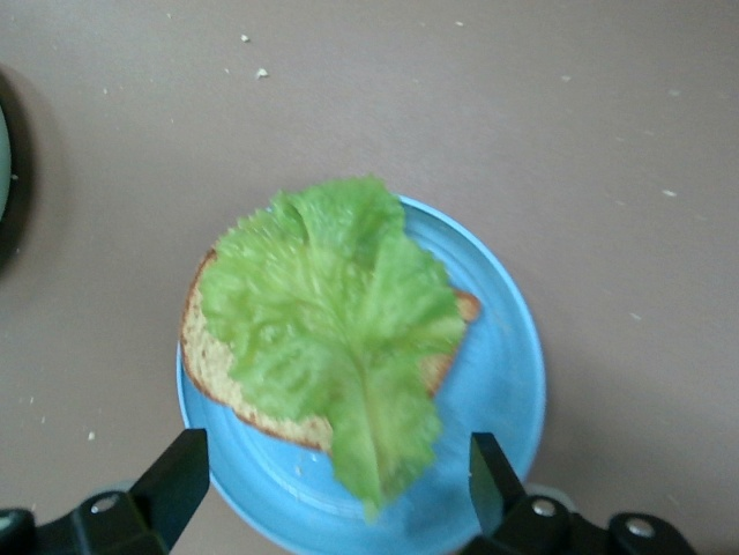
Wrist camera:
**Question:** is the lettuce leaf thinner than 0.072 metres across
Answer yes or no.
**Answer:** No.

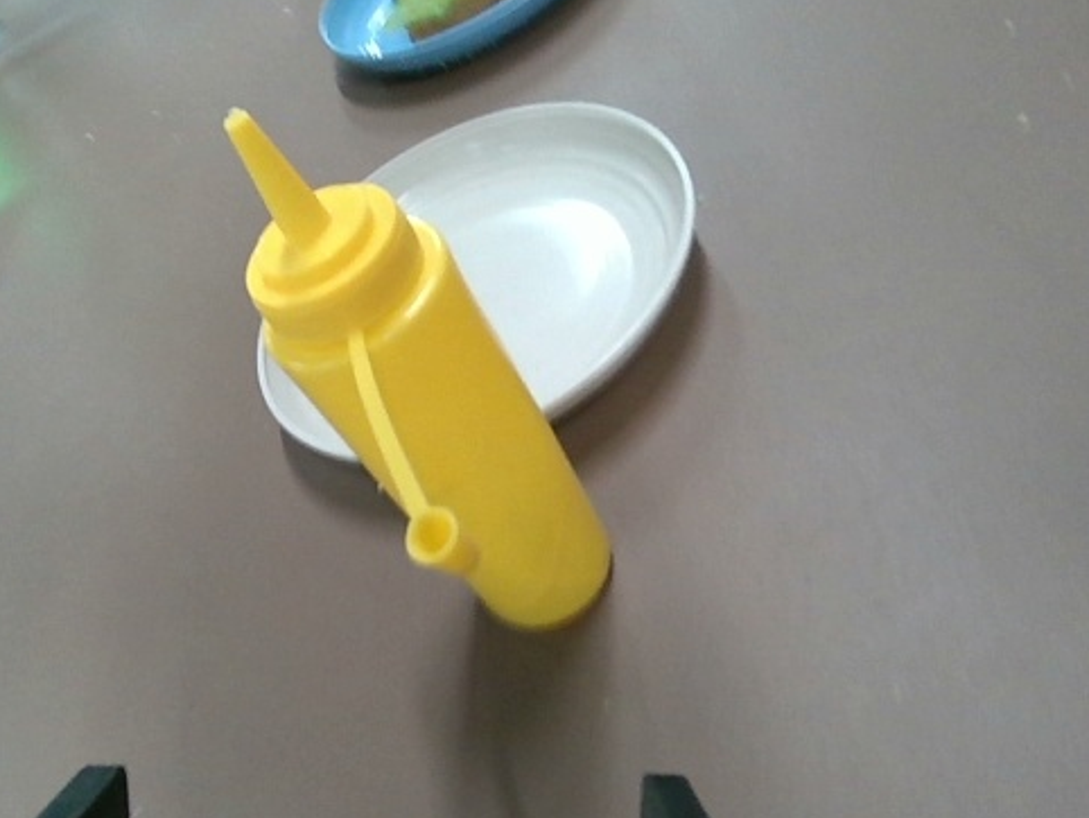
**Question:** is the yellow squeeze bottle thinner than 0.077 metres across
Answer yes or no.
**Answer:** Yes.

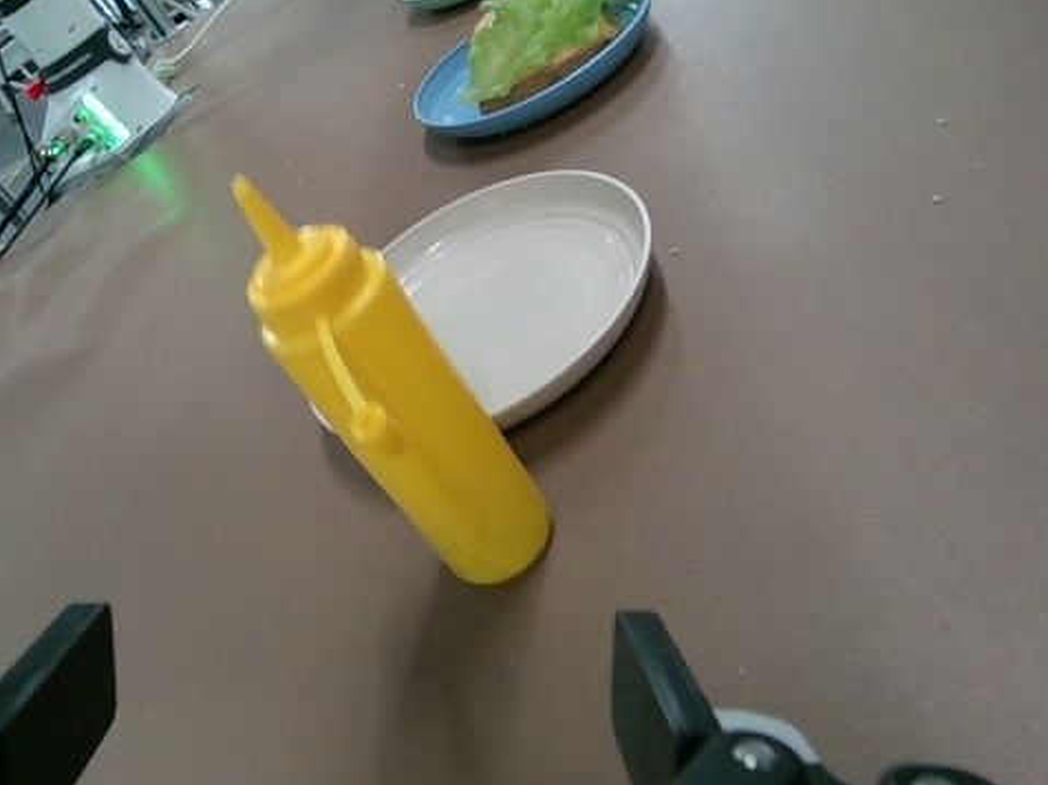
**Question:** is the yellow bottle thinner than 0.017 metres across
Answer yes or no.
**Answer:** No.

